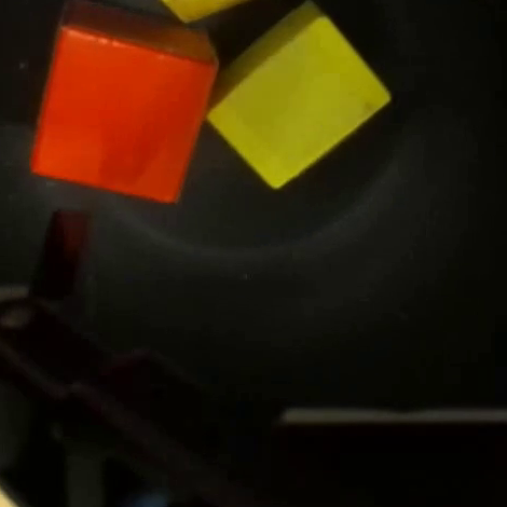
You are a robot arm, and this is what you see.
Q1. Let's figure out how wide the red block near (126, 96) is. Answer in millimetres. Just the number.
A1. 36

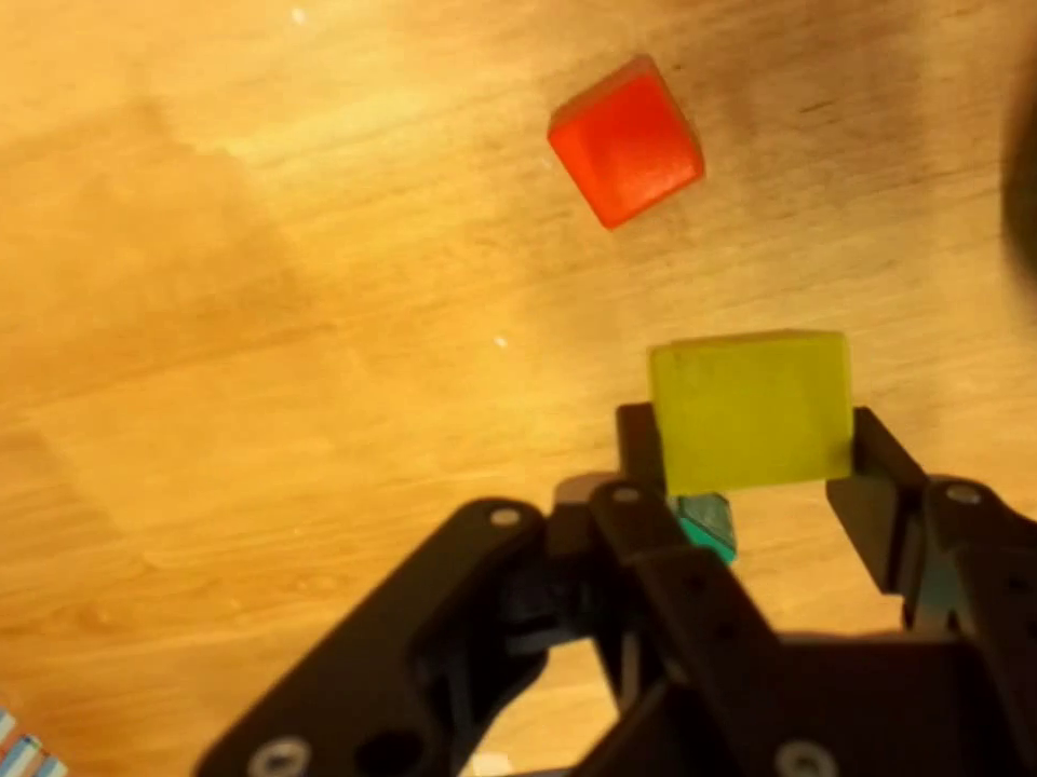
Q2. Let's figure out how wide the yellow block near (753, 390) is. Answer in millimetres. Just the number.
A2. 38

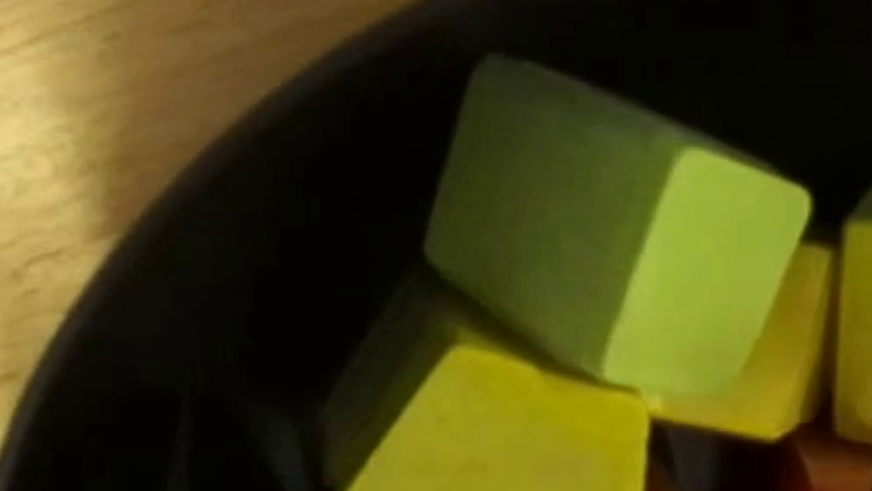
Q3. Let's figure out how wide the green block near (616, 230) is. Answer in millimetres. Just the number.
A3. 29

